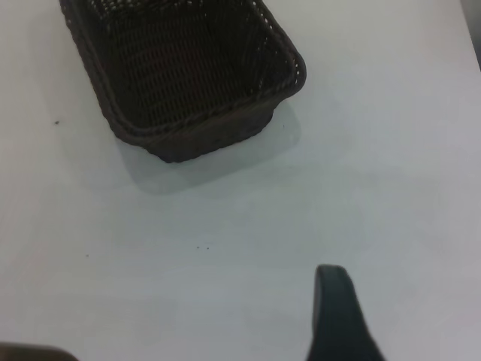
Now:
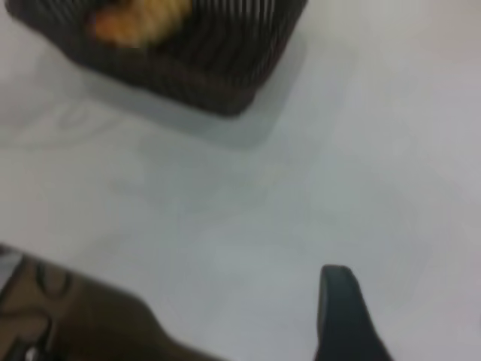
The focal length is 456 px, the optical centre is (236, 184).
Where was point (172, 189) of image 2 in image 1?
[75, 227]
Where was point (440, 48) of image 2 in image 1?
[309, 36]
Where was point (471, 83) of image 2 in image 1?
[343, 63]
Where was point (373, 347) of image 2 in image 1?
on the gripper
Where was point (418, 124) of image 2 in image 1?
[304, 111]
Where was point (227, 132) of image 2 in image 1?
[122, 156]
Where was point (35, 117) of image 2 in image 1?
out of view
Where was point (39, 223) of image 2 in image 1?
out of view
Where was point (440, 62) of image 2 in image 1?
[311, 49]
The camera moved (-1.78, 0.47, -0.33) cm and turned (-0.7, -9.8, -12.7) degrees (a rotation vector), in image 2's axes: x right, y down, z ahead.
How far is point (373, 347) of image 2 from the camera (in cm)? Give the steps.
In image 1: it moves with the camera, so can't triangulate
Estimated depth ≈ 8.7 cm
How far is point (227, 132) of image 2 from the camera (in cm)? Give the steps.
In image 1: (122, 156)
Lens distortion: small
Corrected for the turn = (122, 156) rotated by (0.7, 9.8, 12.7) degrees = (211, 136)
Parallax in x = 211 − 227 = -16 px
Pixels from centre = 211 − 236 = -25 px
Depth = (focal length × move right − pixels from centre × move ahead) ÷ parallax = (456 × (-1.78) − (-25) × (-0.33)) ÷ (-16) = (-811.68 − 8.25) ÷ (-16) = -819.93 ÷ (-16) = 51.2 cm
